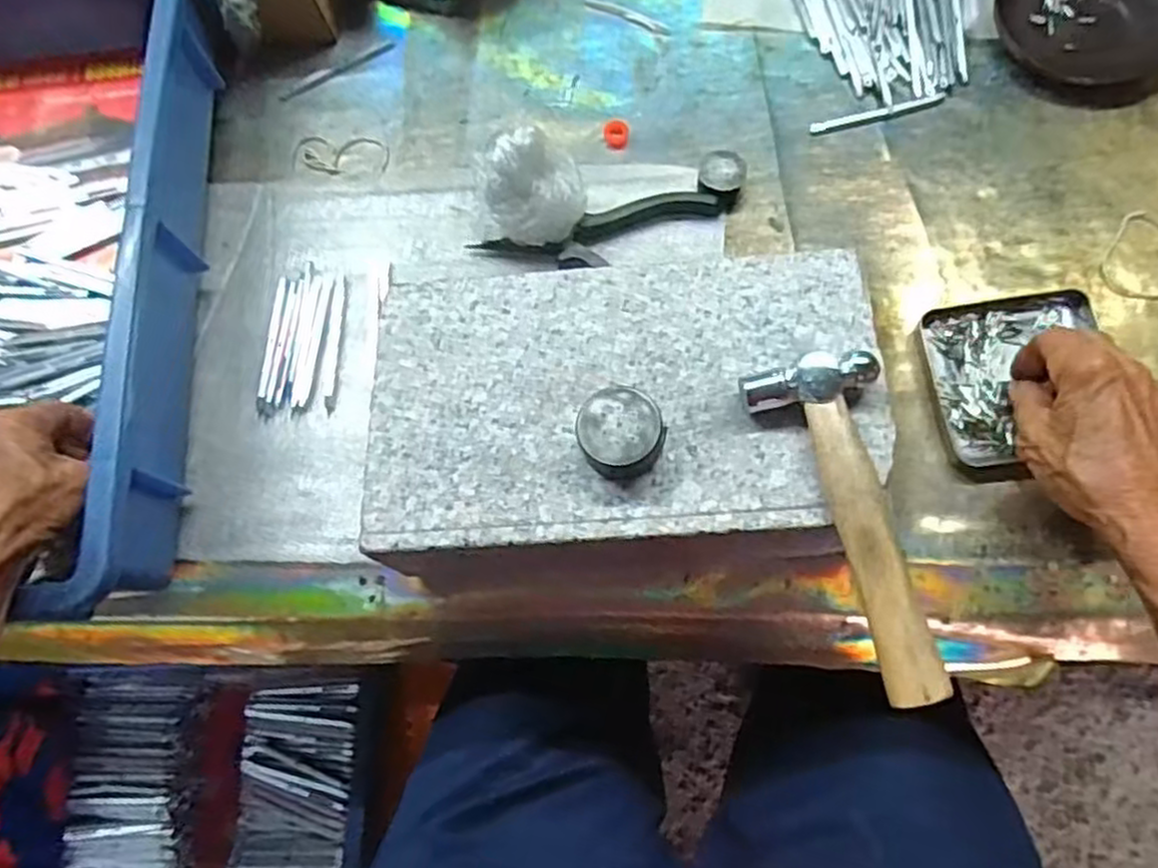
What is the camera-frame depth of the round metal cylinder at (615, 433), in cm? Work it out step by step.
Edges: (621, 385), (621, 480)
Real span across the line of sight ≈ 4.3 cm
Span in the image = 480 − 385 = 95 px
Focal length ≈ 730 px
Depth = focal length × real span ÷ span in the image = 730 × 4.3 ÷ 95 = 33.0 cm
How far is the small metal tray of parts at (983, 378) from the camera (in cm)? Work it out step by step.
Edges: (1005, 298), (1005, 480)
Real span across the line of sight ≈ 10.4 cm
Span in the image = 480 − 298 = 182 px
Depth = focal length × real span ÷ span in the image = 730 × 10.4 ÷ 182 = 41.7 cm
